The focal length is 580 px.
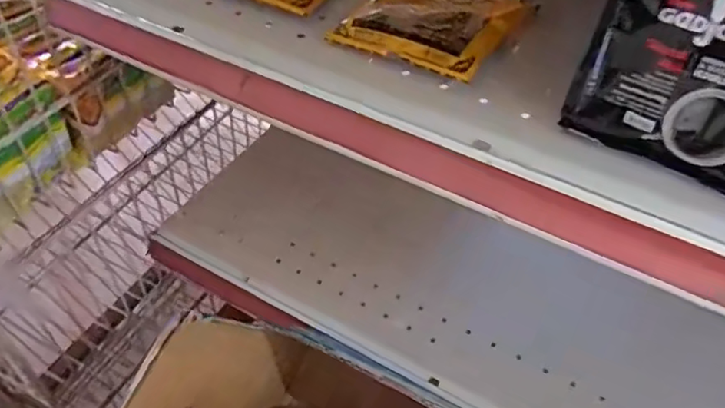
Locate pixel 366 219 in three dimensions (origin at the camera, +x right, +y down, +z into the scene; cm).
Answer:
(0.5, 1.6, 62.2)

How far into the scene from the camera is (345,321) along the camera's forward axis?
1.830ft

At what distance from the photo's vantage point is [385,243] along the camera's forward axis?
1.983ft

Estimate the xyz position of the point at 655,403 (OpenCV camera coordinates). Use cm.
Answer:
(25.0, 17.0, 50.0)

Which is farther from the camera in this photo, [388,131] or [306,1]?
[388,131]

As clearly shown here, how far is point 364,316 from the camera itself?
0.56m

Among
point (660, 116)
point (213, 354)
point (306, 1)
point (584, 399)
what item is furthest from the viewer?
point (584, 399)

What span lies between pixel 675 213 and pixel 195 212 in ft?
1.51

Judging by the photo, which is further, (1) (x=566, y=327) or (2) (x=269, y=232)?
(2) (x=269, y=232)

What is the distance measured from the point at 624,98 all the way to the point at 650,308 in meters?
0.31

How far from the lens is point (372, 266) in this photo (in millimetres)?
594

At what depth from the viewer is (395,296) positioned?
1.885 ft

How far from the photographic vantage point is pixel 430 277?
1.895ft

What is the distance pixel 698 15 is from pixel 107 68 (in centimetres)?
45.2

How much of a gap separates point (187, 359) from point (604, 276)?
1.218ft

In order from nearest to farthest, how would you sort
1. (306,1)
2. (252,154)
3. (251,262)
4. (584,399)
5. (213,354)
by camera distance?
1. (306,1)
2. (213,354)
3. (584,399)
4. (251,262)
5. (252,154)

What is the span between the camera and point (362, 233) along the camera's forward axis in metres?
0.61

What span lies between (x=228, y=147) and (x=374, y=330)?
310 mm

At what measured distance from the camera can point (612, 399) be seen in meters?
0.51

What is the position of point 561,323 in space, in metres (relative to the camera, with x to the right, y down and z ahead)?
(0.183, 0.109, 0.538)

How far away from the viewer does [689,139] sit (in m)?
0.28

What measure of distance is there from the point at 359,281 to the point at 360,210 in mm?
83
